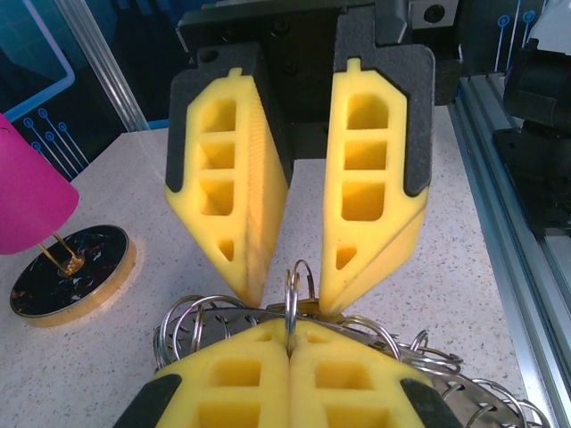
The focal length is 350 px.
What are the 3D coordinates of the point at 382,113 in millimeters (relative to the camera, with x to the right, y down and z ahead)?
(26, -27, 92)

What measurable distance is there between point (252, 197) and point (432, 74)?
0.06 meters

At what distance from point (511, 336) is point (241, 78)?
30.6cm

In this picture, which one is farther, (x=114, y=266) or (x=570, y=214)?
(x=114, y=266)

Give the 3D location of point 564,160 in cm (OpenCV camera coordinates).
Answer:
(29.2, -5.6, 36.0)

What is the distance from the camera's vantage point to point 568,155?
0.35 m

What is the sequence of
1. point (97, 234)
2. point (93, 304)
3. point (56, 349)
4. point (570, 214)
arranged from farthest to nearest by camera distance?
point (97, 234)
point (93, 304)
point (56, 349)
point (570, 214)

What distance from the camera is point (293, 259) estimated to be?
0.40 metres

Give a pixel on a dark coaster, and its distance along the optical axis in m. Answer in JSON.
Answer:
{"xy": [71, 276], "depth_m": 0.432}

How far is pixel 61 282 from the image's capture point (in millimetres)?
429

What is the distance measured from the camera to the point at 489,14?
0.57 metres

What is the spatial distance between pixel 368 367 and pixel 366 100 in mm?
65

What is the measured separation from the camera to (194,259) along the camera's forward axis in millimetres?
436

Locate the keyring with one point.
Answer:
(464,383)

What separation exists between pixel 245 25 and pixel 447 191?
384 mm

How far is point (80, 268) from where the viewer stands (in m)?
0.44

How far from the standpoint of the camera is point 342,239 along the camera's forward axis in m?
0.09

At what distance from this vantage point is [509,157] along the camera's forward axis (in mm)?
435

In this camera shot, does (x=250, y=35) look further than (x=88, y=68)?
No
